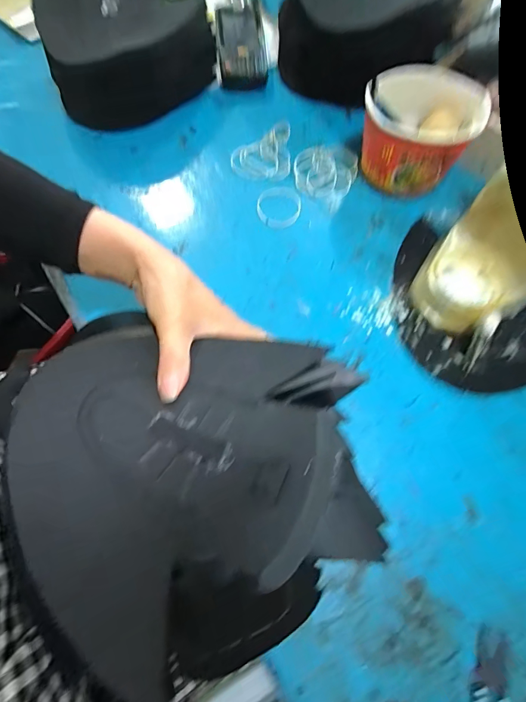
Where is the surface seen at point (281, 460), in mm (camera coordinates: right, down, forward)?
(10, 57, 186)

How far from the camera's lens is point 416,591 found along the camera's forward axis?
272 millimetres

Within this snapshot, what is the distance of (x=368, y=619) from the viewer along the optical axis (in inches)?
10.39

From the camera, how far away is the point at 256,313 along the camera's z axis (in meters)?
0.364

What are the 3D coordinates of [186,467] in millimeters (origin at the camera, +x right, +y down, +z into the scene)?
(-42, 63, 193)

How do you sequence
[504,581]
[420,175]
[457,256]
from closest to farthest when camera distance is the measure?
[504,581], [457,256], [420,175]

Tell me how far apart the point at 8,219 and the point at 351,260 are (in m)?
0.316

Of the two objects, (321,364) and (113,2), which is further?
(113,2)

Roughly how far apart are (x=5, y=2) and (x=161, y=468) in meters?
0.921

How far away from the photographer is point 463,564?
0.921 feet

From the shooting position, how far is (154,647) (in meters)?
0.147

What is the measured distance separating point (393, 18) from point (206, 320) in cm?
45.3

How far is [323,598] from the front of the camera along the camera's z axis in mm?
267

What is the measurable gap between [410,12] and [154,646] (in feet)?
2.083

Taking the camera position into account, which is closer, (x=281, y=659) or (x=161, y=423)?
(x=161, y=423)

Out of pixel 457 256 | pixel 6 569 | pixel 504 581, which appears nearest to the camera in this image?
pixel 6 569

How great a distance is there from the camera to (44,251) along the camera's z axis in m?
0.273

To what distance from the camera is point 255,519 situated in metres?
0.174

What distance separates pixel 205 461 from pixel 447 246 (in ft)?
1.043

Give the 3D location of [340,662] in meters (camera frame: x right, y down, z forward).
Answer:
(0.056, 0.224, 0.255)

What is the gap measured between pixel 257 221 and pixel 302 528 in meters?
0.337

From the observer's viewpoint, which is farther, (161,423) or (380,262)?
(380,262)

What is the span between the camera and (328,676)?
0.252 m
